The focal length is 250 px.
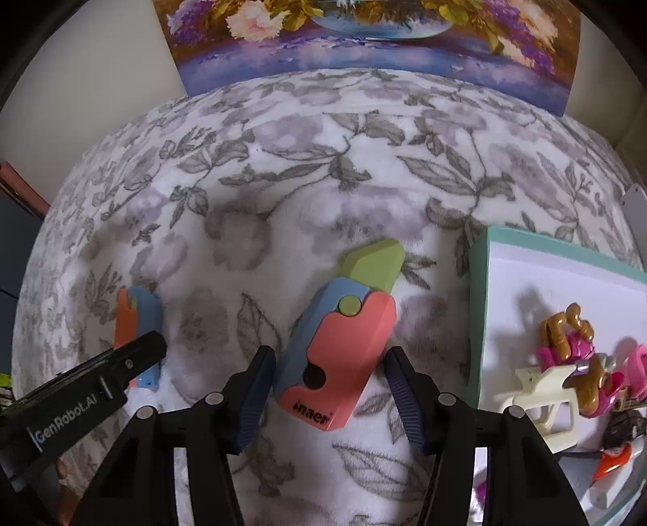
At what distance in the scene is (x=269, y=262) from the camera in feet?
0.488

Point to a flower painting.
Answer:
(364, 36)

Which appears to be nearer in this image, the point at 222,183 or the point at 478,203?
the point at 478,203

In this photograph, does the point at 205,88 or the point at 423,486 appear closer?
the point at 423,486

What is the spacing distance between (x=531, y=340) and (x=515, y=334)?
0.52 inches

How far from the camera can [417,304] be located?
0.130 meters

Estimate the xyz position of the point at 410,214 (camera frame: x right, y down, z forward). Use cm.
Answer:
(5.1, -4.4, 14.5)

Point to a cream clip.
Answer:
(542, 388)

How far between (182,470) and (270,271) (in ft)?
0.496

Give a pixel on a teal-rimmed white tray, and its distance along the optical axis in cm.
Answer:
[478,307], 10.3 cm

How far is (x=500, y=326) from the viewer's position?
0.116m

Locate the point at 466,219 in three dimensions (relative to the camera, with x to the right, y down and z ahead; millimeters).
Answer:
(90, -43, 140)

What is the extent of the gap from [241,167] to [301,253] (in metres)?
0.102

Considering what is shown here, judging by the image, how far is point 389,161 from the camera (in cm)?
16.3

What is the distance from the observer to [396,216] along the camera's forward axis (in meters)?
0.146

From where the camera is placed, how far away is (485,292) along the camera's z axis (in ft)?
0.313

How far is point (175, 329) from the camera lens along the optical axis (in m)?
0.143

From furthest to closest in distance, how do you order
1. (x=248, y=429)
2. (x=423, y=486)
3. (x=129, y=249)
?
1. (x=129, y=249)
2. (x=423, y=486)
3. (x=248, y=429)

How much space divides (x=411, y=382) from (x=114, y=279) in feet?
0.812

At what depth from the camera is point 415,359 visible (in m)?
0.121
